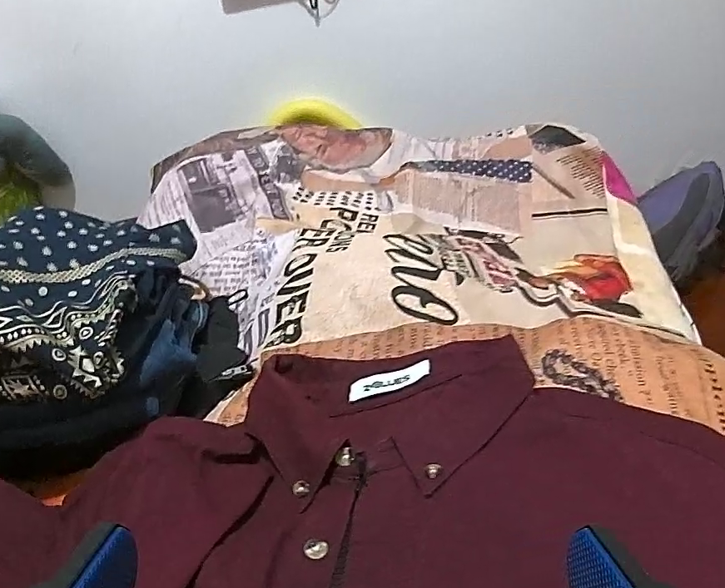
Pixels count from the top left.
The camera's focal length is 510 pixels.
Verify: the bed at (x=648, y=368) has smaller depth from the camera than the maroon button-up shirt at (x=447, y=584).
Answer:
no
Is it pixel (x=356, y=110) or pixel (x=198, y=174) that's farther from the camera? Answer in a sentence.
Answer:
Looking at pixel (x=356, y=110) and pixel (x=198, y=174), the one further back is pixel (x=356, y=110).
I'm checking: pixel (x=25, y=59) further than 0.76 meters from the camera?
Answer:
yes
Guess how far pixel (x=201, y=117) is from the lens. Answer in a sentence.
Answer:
From the viewpoint of this photo, pixel (x=201, y=117) is 1.5 meters away.
